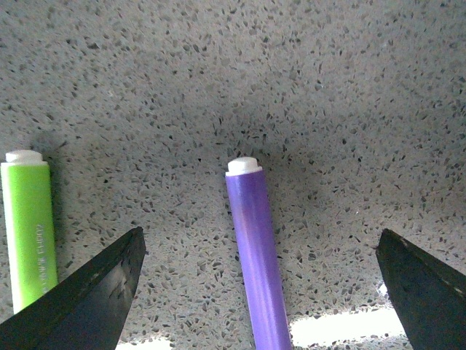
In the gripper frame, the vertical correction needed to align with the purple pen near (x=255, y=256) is 1.6 cm down.
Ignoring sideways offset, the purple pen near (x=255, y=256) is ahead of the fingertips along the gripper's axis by 0.9 cm.
